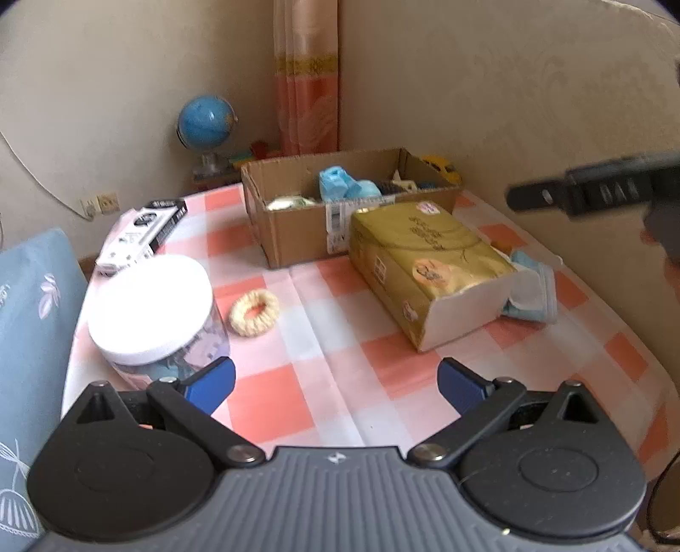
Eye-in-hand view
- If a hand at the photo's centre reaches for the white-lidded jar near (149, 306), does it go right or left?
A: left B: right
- A
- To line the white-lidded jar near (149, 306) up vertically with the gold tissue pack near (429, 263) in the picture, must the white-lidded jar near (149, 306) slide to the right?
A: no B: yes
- B
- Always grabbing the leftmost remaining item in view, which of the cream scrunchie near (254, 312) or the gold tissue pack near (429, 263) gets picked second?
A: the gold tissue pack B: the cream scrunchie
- A
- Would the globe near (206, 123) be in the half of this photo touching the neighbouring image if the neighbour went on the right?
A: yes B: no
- B
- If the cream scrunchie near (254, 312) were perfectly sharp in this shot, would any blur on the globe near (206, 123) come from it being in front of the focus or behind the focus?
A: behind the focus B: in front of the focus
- A
